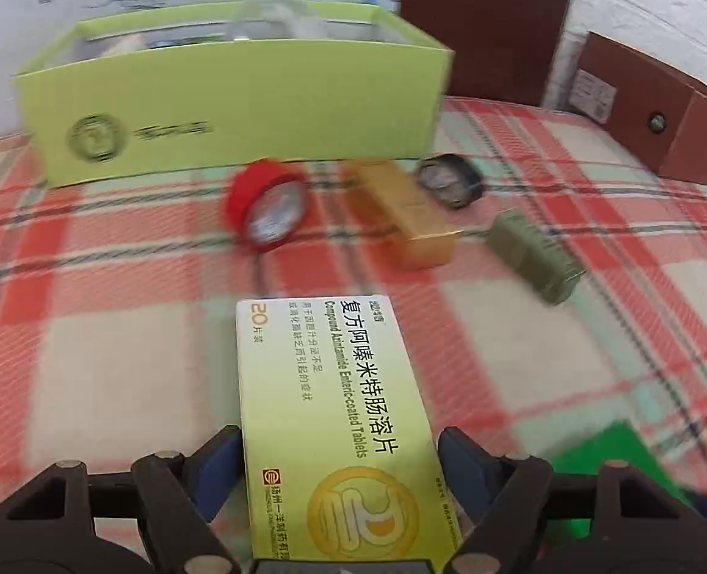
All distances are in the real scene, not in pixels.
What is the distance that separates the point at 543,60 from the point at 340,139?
1.074 feet

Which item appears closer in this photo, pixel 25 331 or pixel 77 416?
pixel 77 416

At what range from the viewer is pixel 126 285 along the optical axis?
20.9 centimetres

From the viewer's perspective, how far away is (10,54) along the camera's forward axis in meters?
0.291

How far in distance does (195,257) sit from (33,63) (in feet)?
0.604

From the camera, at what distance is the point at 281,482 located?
124 millimetres

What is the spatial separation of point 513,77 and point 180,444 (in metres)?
0.502

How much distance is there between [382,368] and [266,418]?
0.043m

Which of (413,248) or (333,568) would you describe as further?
(413,248)

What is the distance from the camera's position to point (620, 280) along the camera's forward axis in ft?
0.892

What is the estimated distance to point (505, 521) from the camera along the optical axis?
0.069 metres

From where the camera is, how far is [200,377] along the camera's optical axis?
17.9cm

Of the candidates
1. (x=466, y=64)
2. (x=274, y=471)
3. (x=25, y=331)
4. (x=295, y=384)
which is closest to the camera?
(x=274, y=471)

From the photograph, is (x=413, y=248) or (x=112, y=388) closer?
(x=112, y=388)

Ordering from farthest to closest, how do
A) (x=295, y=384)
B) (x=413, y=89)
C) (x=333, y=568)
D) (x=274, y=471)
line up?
(x=413, y=89) > (x=295, y=384) > (x=274, y=471) > (x=333, y=568)

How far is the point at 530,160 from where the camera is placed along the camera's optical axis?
0.365 m

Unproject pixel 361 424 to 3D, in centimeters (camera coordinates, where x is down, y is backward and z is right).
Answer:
(4.3, -13.8, 0.3)

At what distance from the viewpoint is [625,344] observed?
9.02 inches

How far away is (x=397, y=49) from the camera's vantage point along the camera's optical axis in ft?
0.848

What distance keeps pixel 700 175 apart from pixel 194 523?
59.8cm

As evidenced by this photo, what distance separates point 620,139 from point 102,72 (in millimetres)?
512

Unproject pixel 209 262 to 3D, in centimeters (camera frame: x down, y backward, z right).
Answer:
(-1.3, -22.8, -7.5)

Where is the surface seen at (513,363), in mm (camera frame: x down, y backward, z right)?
(36, -208, 78)
